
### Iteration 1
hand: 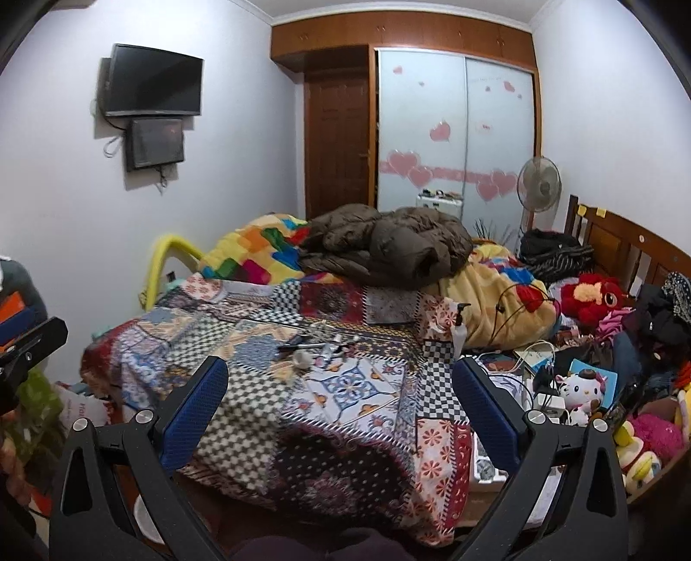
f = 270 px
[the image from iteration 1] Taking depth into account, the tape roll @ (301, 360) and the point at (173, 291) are 63.1 centimeters apart.
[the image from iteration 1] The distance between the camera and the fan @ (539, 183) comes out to 136.9 centimeters.

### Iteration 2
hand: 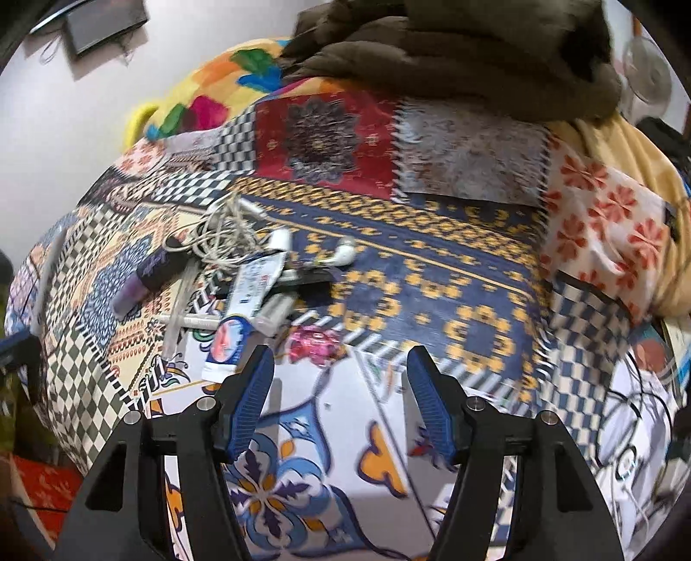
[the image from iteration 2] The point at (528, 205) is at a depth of 19.5 centimeters.

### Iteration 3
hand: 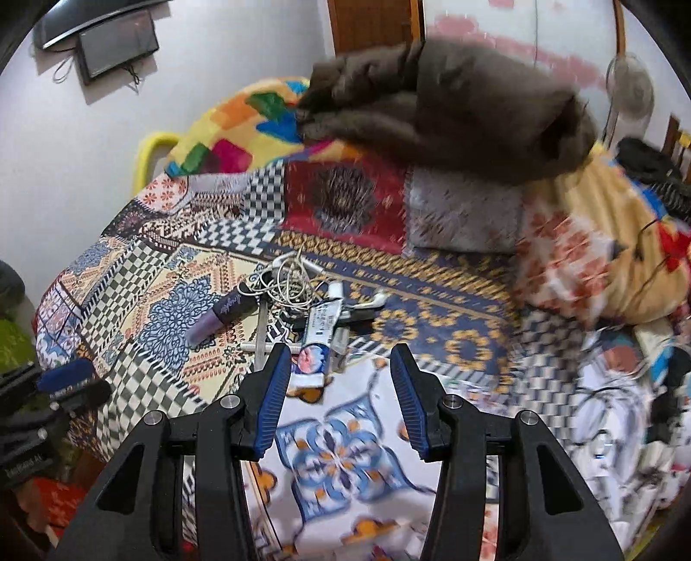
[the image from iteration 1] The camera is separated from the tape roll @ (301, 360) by 55.0 centimeters.

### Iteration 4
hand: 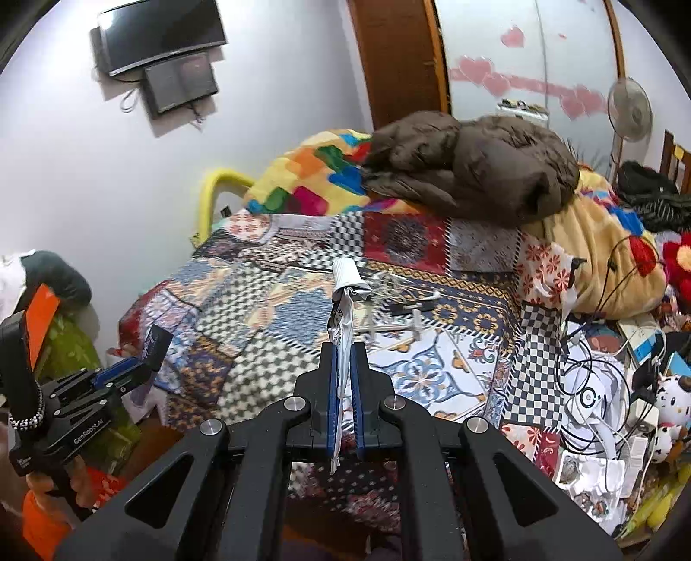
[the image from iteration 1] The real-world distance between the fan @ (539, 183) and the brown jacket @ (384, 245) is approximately 159.4 centimeters.

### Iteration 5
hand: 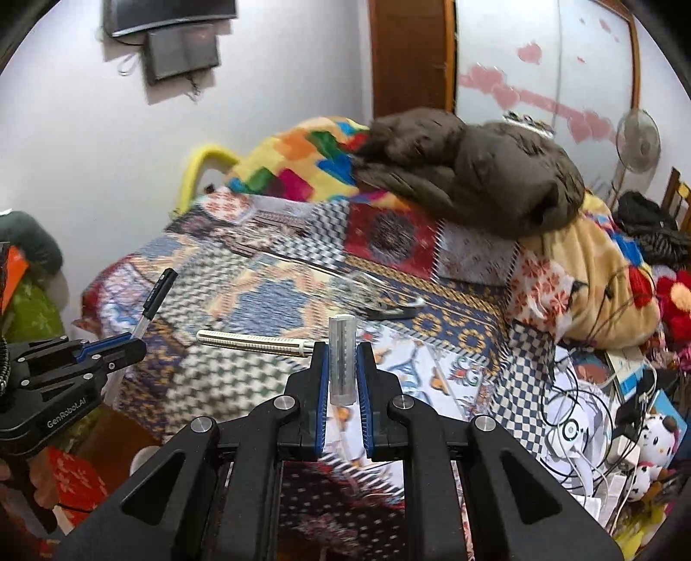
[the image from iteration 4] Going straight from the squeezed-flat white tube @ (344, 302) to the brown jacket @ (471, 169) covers 41.5 centimeters.

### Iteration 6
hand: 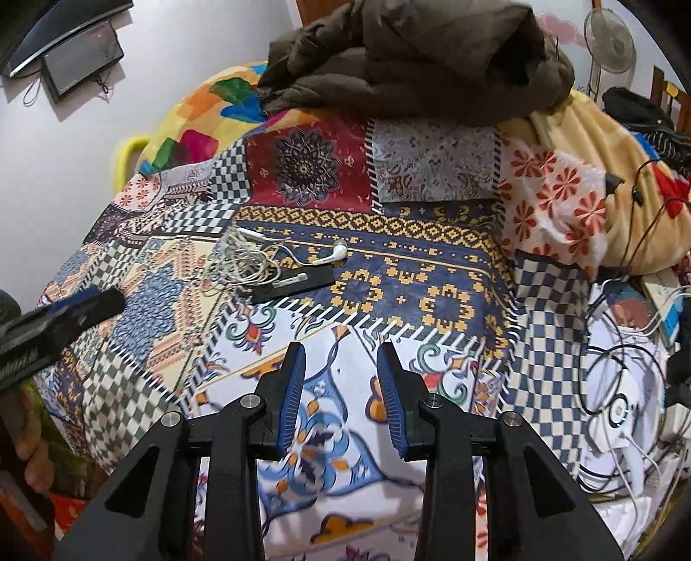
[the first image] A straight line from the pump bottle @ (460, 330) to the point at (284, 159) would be 264.8 centimeters long.
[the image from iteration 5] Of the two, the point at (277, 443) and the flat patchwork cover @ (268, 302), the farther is the flat patchwork cover @ (268, 302).
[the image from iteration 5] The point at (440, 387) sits 29.9 centimeters from the camera.
